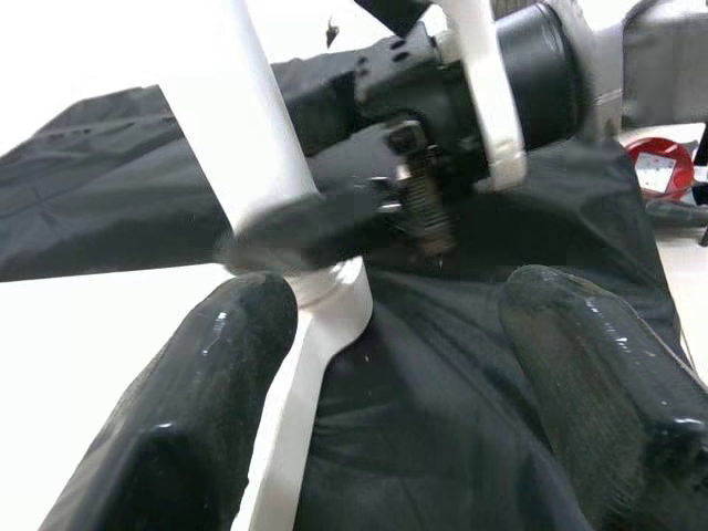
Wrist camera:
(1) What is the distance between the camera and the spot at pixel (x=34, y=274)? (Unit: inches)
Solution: Around 12.5in
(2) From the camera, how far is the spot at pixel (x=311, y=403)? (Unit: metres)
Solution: Around 0.190m
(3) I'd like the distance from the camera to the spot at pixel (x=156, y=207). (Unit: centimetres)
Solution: Around 31.3cm
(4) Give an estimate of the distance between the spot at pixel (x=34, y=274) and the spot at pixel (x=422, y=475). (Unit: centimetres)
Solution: Around 30.5cm
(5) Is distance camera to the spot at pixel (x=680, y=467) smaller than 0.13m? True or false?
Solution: True
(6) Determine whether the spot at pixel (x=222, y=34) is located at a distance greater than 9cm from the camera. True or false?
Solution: True
